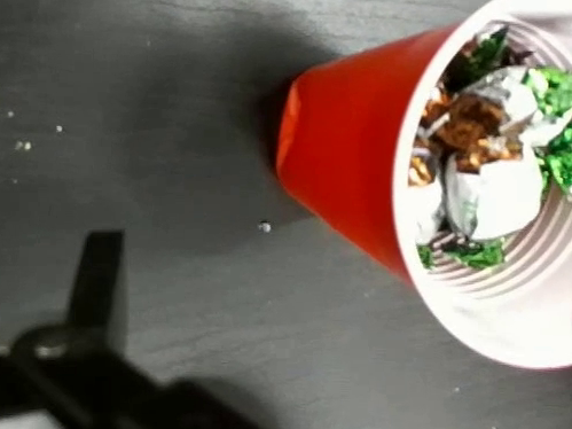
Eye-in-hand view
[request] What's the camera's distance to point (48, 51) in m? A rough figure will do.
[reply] 0.23 m
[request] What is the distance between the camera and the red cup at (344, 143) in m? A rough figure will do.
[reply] 0.20 m
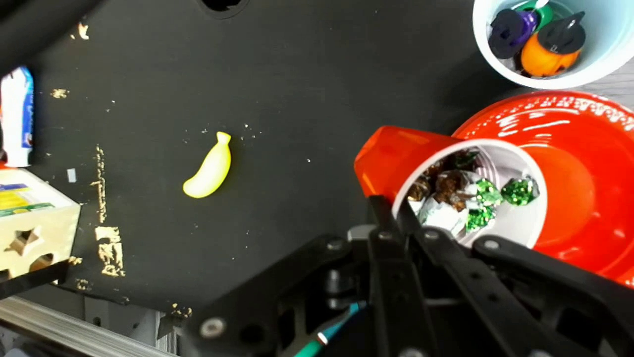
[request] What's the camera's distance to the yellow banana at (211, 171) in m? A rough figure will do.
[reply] 0.44 m
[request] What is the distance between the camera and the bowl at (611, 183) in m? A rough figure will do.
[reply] 0.31 m
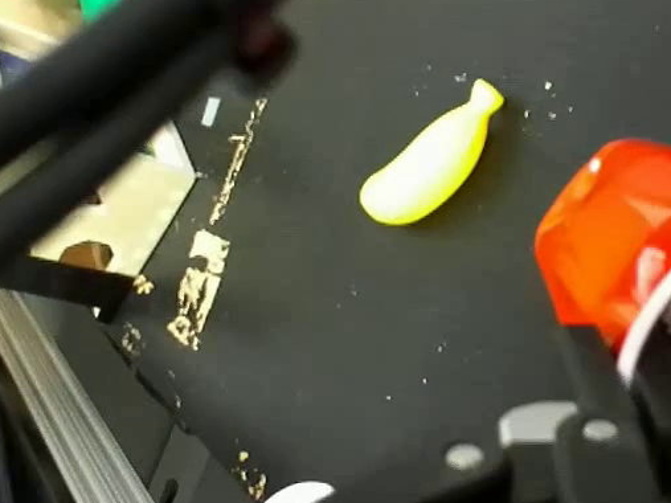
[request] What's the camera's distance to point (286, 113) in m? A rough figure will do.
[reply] 0.62 m
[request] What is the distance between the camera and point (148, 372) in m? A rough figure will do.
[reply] 0.69 m
